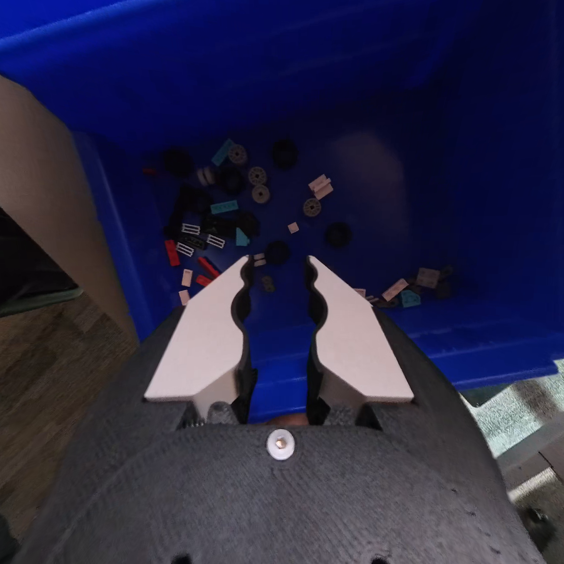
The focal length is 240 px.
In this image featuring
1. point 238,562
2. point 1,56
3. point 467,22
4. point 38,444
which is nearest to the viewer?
point 238,562

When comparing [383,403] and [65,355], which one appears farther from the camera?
[65,355]

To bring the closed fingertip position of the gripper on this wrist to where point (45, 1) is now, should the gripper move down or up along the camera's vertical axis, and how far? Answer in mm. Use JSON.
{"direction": "up", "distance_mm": 123}

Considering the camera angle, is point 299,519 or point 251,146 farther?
point 251,146

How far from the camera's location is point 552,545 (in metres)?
1.170

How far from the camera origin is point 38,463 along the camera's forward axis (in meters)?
1.210

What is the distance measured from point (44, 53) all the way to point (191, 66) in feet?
0.224

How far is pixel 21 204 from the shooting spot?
0.736ft

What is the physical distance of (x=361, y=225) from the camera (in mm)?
212

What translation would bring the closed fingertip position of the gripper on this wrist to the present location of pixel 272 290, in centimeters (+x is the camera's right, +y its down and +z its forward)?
(-0.7, 2.3, 6.3)

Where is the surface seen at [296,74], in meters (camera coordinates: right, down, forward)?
(0.010, -0.138, 0.157)

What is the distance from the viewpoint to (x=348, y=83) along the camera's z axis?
0.174 meters

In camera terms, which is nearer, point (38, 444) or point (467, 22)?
point (467, 22)

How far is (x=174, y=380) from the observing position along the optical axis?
2.62 inches

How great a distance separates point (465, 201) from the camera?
0.192 m

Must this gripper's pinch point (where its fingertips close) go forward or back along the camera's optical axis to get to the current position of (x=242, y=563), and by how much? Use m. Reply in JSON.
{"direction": "back", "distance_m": 0.116}

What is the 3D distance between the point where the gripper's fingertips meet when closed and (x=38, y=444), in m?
1.809

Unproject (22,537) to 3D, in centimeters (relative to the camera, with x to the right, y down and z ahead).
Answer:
(-140.7, 138.5, 128.3)

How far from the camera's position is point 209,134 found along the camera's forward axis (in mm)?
198

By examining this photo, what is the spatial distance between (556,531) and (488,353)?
196.2 centimetres

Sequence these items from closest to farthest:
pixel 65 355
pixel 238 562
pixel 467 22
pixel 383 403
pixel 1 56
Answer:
pixel 238 562 < pixel 383 403 < pixel 1 56 < pixel 467 22 < pixel 65 355

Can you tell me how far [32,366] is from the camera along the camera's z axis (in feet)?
3.671

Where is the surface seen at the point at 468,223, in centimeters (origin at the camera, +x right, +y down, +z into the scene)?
(15.3, -4.8, 19.3)

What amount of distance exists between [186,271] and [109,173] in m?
0.093

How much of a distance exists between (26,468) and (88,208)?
182.1cm

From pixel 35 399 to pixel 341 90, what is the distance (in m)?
1.732

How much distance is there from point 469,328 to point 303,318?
0.419 feet
